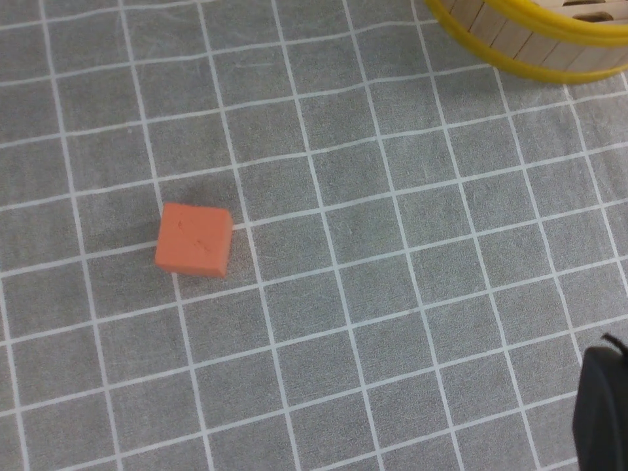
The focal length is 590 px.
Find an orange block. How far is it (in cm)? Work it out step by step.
Location: (193, 239)
Edges: (190, 274), (198, 206)
Span in the image = sqrt((198 - 190)**2 + (274 - 206)**2) = 68 px
True span ~ 4.1 cm
Depth = focal length * true span / span in the image = 590 * 4.1 / 68 = 35.6 cm
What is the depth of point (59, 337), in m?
0.355
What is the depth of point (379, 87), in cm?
42.6
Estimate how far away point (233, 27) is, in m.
0.416
